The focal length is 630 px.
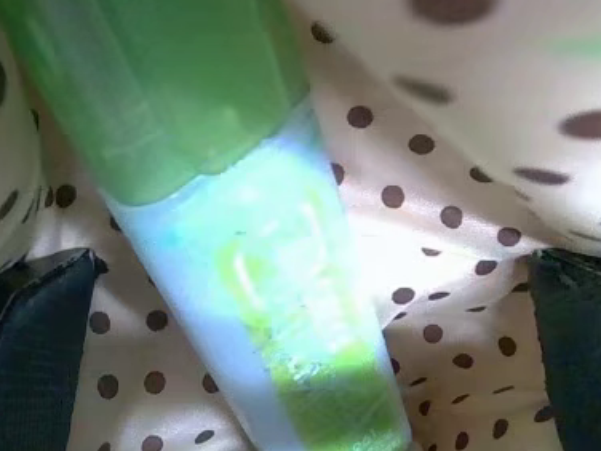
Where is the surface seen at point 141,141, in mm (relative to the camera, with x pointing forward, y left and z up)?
(66, 17, 9)

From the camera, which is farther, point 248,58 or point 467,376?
point 467,376

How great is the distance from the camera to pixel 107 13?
2.28 inches

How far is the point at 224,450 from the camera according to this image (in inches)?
4.92

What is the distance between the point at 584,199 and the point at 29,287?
0.212 ft

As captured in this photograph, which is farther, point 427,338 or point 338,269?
point 427,338

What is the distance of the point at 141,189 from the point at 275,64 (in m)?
0.02

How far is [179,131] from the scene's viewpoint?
66 millimetres

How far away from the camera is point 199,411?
114 millimetres

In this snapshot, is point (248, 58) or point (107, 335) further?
point (107, 335)

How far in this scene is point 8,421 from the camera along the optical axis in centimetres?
6.7

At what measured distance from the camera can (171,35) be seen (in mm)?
60

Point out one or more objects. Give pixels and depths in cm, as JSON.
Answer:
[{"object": "bright green marker", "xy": [181, 67], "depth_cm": 6.2}]

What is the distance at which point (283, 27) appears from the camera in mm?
67

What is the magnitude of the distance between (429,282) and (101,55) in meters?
0.07

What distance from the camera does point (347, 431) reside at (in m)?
0.11

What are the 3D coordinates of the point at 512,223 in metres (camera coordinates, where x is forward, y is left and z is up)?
(0.097, -0.031, 0.000)
